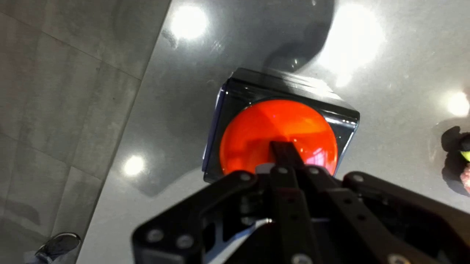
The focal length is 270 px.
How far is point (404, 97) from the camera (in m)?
0.265
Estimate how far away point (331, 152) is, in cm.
17.9
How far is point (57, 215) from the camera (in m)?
1.498
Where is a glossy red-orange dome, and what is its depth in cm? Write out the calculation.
Position in the image: (275, 121)
Endpoints: (222, 137), (335, 136)
Size in the image = √((335 − 222)² + (137 − 136)²) = 113 px
Actual size ≈ 7.7 cm
Distance = focal length × actual size ÷ size in the image = 270 × 7.7 ÷ 113 = 18.4 cm
